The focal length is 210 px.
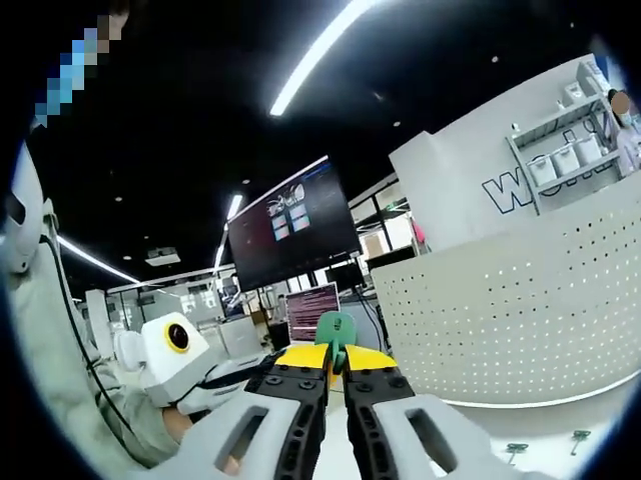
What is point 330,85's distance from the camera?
5.463 ft

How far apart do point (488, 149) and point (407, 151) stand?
1199 mm

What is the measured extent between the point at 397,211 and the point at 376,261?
1022mm

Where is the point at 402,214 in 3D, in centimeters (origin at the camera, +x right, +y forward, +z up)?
(127.7, 373.9, 57.9)

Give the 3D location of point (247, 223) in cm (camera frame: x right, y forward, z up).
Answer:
(-36.2, 85.0, 9.6)

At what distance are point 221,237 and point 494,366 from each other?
15.317 ft

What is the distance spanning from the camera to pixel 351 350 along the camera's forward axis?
4.05 inches

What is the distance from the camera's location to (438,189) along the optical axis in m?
2.474

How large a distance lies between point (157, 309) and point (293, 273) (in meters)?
5.258

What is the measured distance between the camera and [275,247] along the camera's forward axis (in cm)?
78.0

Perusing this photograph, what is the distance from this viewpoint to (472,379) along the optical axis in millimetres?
300

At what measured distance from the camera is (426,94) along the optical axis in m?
1.823

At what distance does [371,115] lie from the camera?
217.9cm

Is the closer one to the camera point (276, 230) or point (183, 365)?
point (183, 365)

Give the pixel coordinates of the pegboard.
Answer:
(521,310)

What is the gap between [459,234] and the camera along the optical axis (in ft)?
7.656

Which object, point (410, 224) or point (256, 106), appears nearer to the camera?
point (256, 106)

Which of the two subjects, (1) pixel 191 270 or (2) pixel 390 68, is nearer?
(2) pixel 390 68
